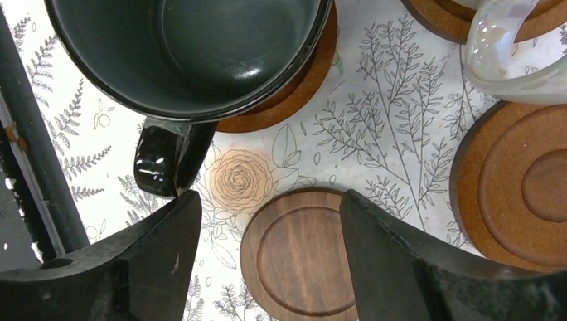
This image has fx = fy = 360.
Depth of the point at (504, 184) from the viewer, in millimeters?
around 197 millimeters
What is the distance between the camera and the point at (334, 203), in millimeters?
around 207 millimeters
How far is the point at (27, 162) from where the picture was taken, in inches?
around 8.9 inches
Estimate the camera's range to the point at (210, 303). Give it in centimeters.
around 23.0 centimeters
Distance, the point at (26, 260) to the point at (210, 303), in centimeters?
around 12.5 centimeters
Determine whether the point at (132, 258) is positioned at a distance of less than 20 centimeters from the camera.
yes
